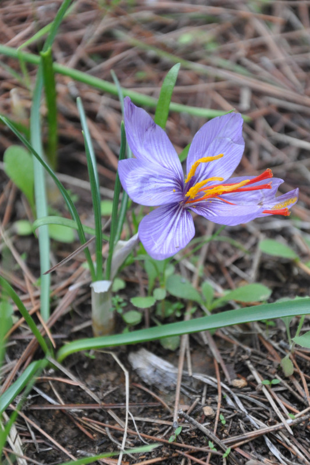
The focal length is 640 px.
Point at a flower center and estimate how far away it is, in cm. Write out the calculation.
Location: (226, 188)
Opposite edges: (185, 194), (270, 182)
Size in pixels = sqrt((270 - 185)^2 + (194 - 182)^2) = 86 px
True size ≈ 3.1 cm
Distance from the camera = focal length * true size / size in pixels = 640 * 3.1 / 86 = 23.1 cm
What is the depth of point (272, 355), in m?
0.261
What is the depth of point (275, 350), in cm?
26.3
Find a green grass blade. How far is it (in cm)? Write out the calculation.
Location: (41, 195)
Opposite edges: (39, 66), (46, 319)
Size in pixels = sqrt((46 - 39)^2 + (319 - 66)^2) = 253 px
True size ≈ 10.8 cm
Distance from the camera = focal length * true size / size in pixels = 640 * 10.8 / 253 = 27.3 cm
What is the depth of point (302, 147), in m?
0.364
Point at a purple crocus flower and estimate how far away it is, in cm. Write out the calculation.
Location: (196, 184)
Opposite edges: (118, 167), (294, 203)
Size in pixels = sqrt((294 - 118)^2 + (203 - 167)^2) = 180 px
True size ≈ 6.6 cm
Distance from the camera = focal length * true size / size in pixels = 640 * 6.6 / 180 = 23.5 cm
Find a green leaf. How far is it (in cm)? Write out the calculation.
Location: (93, 189)
Opposite edges: (79, 97), (102, 278)
Size in pixels = sqrt((102 - 79)^2 + (278 - 97)^2) = 182 px
True size ≈ 6.6 cm
Distance from the camera = focal length * true size / size in pixels = 640 * 6.6 / 182 = 23.2 cm
